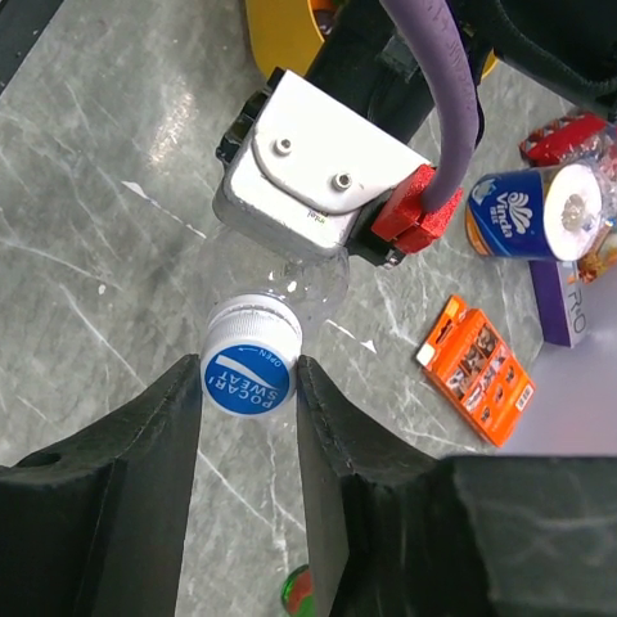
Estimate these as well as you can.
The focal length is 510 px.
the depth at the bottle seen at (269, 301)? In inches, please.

That's 6.2 inches.

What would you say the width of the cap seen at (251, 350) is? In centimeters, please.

Looks like 2.6 centimeters.

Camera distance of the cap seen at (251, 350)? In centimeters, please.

Somewhere near 13.9 centimeters.

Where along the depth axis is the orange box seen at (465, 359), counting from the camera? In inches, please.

23.8 inches from the camera.

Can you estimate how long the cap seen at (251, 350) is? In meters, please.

I'd say 0.037 meters.

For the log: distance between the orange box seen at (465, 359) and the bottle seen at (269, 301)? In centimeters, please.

I'd say 51.2 centimeters.

